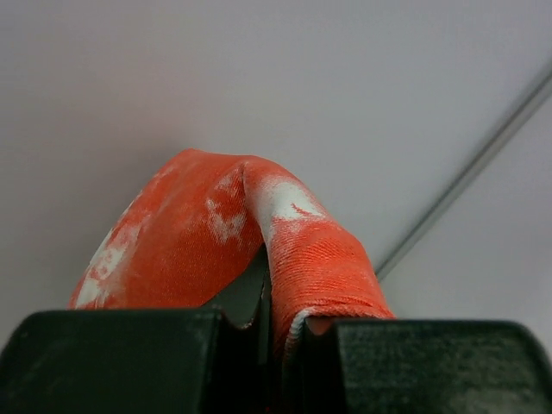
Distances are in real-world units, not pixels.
Input: Can you estimate how far the spot at (247, 304) is from the spot at (430, 39)? Tell me briefly.
Output: Close to 34.8 cm.
Input: Can you estimate how far the spot at (429, 205) is from the spot at (269, 92)? Tell me briefly.
Output: Close to 53.4 cm.
Input: Can you estimate how far the spot at (152, 37) is from the spot at (425, 75)? Tell me briefly.
Output: Close to 29.1 cm.
